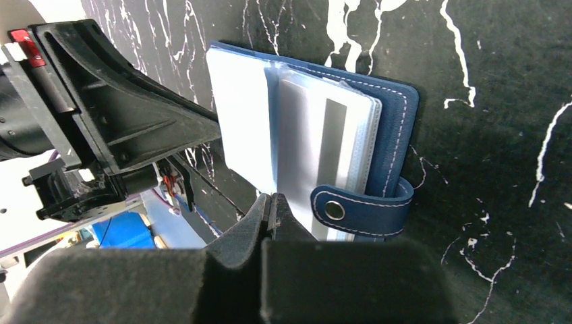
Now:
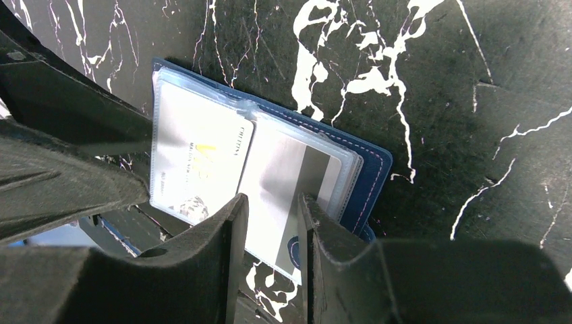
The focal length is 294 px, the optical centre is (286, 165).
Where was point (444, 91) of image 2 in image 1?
out of view
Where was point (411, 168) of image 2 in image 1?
[469, 86]
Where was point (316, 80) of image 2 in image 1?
[349, 9]
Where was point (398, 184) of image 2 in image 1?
[455, 112]
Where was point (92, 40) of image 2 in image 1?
[175, 38]
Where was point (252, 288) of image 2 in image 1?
hidden
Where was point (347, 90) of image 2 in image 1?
[381, 9]
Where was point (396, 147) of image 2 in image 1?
[447, 63]
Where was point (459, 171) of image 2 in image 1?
[536, 74]
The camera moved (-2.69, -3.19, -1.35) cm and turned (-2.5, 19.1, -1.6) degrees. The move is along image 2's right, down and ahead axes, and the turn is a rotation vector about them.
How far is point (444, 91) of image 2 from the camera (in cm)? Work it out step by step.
Match in image 1: out of view, so can't triangulate
Depth by eye ~ 11.0 cm
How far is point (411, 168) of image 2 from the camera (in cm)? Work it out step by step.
Match in image 1: (469, 86)
Lens distortion: small
Without the rotation = (469, 86) rotated by (2.5, -19.1, 1.6) degrees = (356, 87)
Parallax in y = 87 - 168 = -81 px
Pixels from centre = 87 - 165 = -78 px
Depth = (focal length * move down - pixels from centre * move ahead) / parallax = (294 * (-3.19) - (-78) * (-1.35)) / (-81) = (-937.86 - 105.3) / (-81) = -1043.16 / (-81) = 12.9 cm
